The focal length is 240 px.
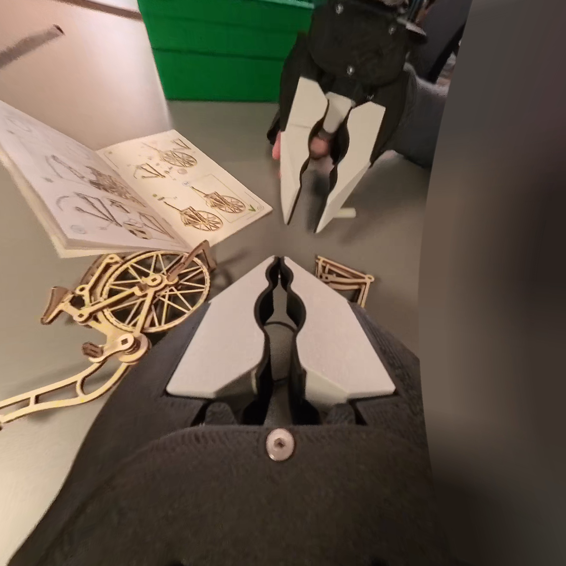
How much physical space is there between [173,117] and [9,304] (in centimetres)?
26.1

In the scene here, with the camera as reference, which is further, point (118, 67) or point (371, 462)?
point (118, 67)

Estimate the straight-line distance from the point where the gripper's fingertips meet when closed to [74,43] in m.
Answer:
0.489

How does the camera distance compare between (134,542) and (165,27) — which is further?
(165,27)

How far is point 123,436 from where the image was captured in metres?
0.055

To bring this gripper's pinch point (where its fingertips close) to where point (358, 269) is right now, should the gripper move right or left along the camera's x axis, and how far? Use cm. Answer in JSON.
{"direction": "right", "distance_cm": 6.8}

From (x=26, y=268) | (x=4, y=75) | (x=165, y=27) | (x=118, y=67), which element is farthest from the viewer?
(x=118, y=67)

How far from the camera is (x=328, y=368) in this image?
0.071 meters

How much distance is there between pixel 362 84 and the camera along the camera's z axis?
0.571 ft

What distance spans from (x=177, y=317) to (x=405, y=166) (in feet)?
1.119

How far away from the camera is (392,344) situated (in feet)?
0.259

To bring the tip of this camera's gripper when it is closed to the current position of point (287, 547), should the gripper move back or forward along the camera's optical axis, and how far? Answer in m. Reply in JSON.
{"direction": "back", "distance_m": 0.114}

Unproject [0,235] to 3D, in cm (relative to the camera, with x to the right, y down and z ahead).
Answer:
(-20.5, -3.4, 17.2)

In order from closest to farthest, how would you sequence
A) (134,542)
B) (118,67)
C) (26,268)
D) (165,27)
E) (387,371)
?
1. (134,542)
2. (387,371)
3. (26,268)
4. (165,27)
5. (118,67)

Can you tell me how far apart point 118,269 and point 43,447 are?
0.102 meters

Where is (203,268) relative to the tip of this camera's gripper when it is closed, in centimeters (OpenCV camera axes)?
(-5.7, 0.5, 1.9)

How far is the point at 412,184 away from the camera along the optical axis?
0.304 m

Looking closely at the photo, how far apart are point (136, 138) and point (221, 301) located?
26.5cm

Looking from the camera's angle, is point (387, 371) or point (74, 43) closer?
point (387, 371)

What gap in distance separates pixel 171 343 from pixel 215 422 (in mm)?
32

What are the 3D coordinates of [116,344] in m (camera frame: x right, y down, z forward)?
(-0.086, 0.032, 0.122)

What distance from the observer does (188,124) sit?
288 millimetres

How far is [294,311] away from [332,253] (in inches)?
4.97

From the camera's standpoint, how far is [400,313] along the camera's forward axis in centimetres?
19.8

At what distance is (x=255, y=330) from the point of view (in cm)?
8.3

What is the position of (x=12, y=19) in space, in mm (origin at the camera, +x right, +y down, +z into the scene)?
(-399, -390, 351)

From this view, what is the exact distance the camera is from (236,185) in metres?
0.246
